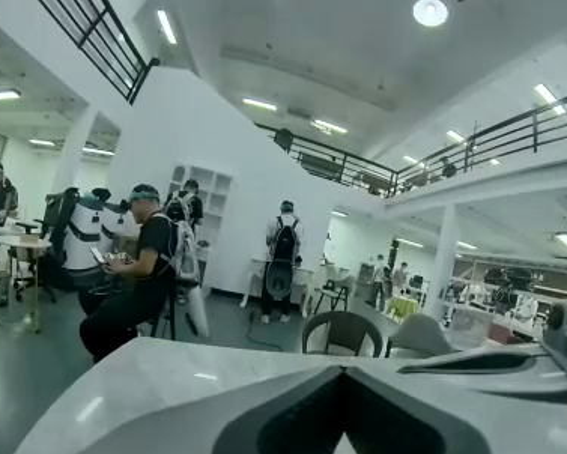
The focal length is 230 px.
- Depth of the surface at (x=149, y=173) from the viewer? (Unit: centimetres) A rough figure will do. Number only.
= 340
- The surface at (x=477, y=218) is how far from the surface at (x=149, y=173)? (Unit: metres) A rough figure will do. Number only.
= 5.41
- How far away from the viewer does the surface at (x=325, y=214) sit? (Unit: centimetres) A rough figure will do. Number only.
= 381
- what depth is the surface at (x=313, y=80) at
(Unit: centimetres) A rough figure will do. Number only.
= 561
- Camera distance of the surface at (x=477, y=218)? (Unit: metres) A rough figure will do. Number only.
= 3.05
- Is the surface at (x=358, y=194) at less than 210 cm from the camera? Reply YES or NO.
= NO
